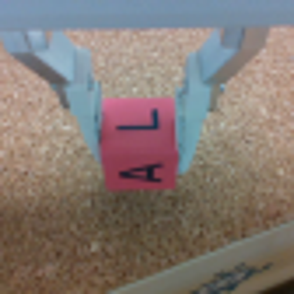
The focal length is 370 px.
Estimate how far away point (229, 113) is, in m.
0.244
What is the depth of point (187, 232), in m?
0.196
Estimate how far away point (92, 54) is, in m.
0.278
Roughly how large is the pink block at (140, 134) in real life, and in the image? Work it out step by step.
Real size ≈ 4.5 cm
Endpoints: (140, 99), (140, 187)
Size in pixels = 187 - 99 = 88 px
